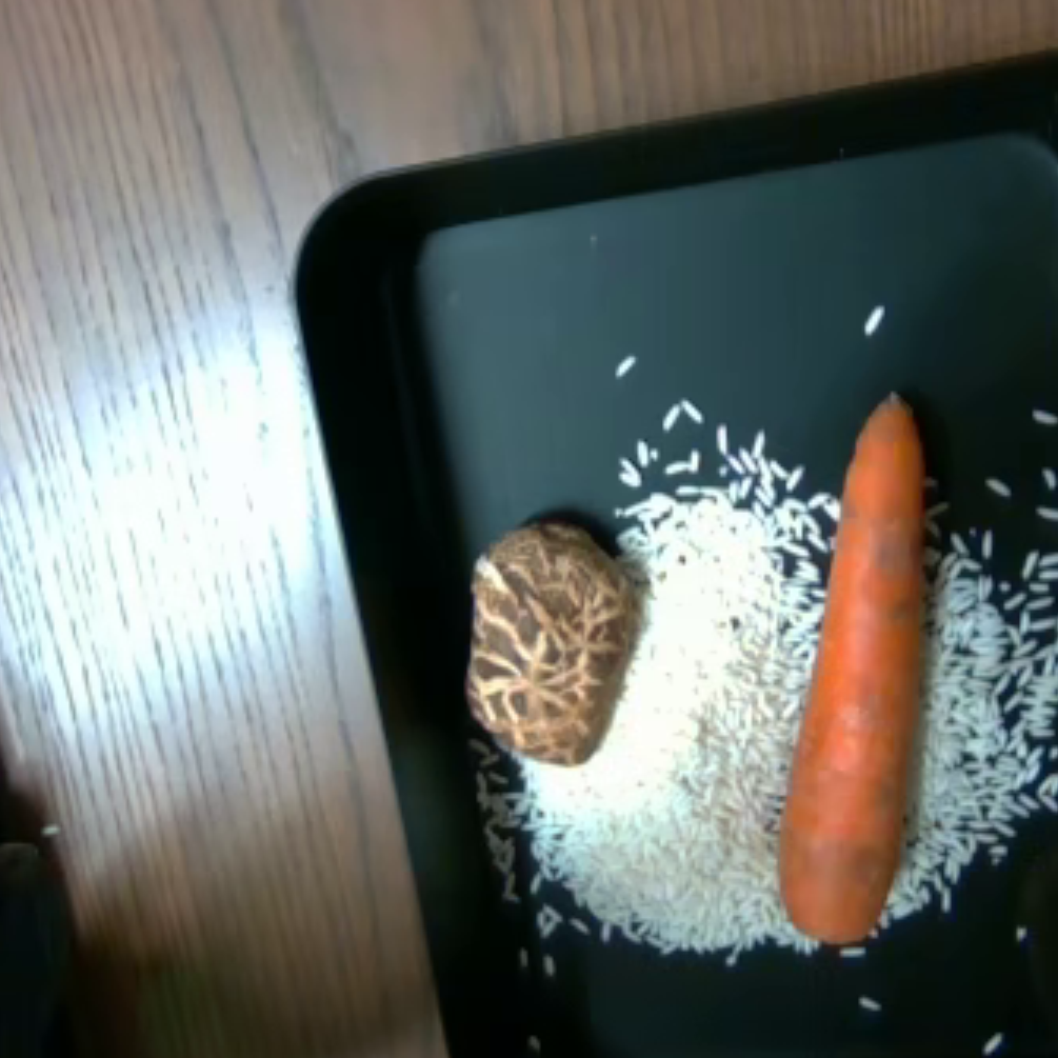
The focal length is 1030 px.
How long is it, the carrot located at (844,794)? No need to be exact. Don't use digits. Thirteen centimetres
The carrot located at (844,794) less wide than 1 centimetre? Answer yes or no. No
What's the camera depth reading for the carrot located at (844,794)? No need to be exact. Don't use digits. Twenty-five centimetres
